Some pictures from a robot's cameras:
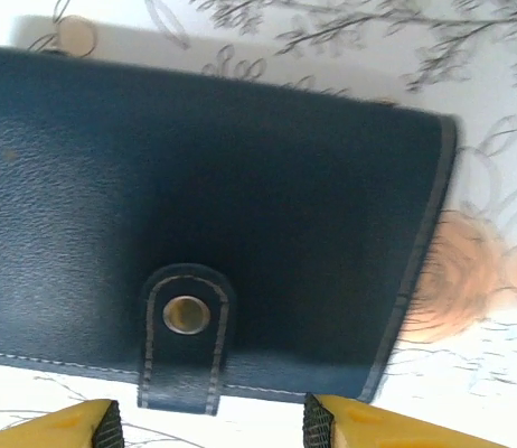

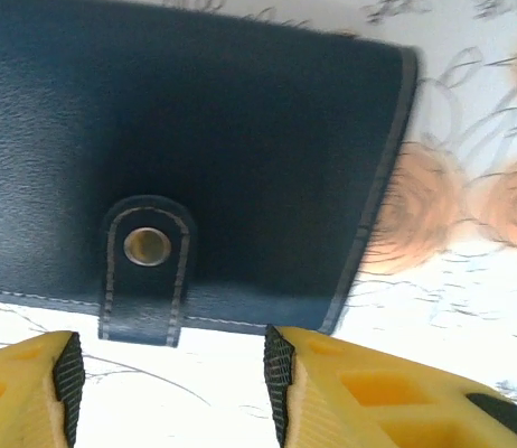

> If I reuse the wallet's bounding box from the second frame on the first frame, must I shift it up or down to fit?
down
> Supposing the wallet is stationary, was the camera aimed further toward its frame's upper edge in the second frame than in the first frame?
no
